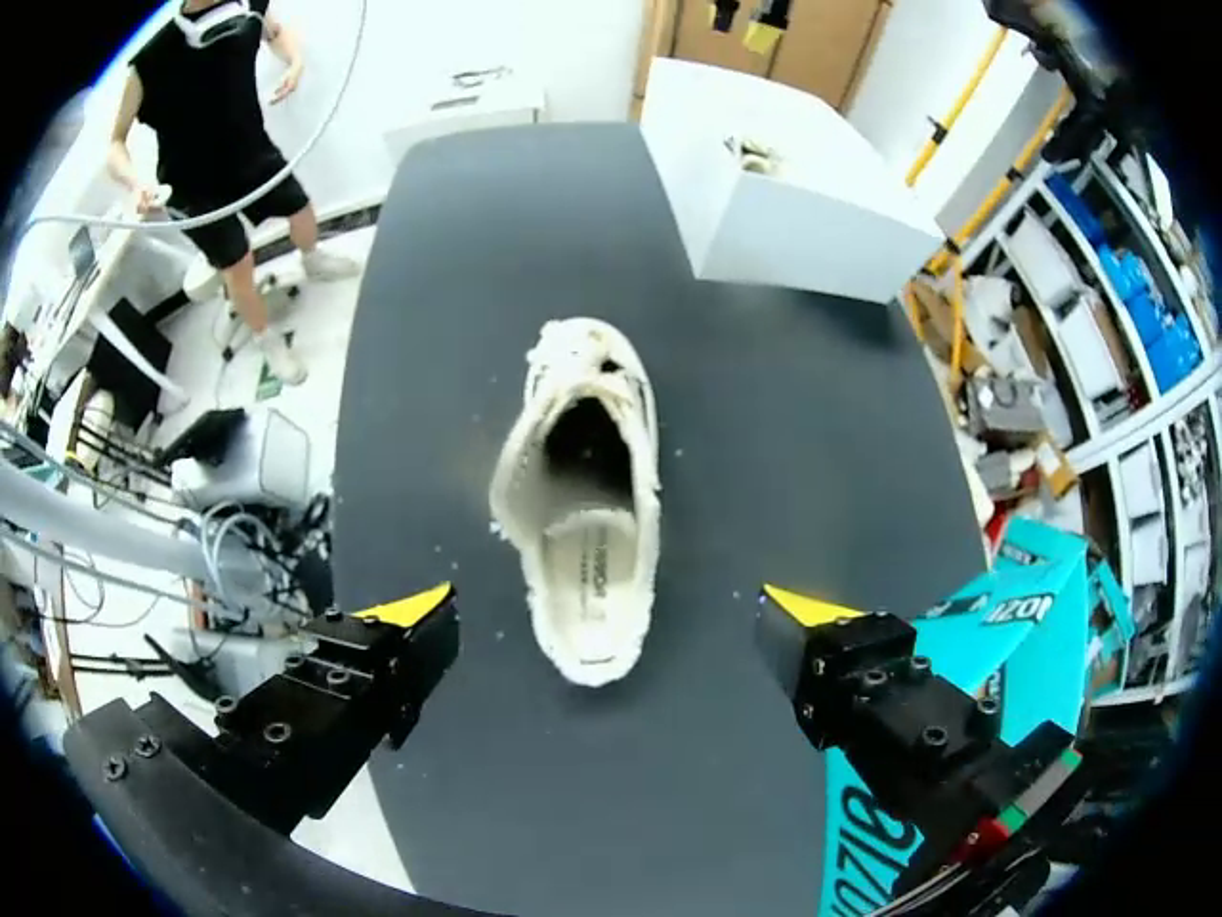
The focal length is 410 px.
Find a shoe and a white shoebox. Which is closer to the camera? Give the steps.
Shoe: pixel (575, 478), depth: about 26.5 cm
White shoebox: pixel (833, 220), depth: about 30.3 cm
Comparison: 26.5 < 30.3
Answer: shoe
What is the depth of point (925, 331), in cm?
144.3
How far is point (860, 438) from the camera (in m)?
0.35
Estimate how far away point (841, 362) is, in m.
0.38
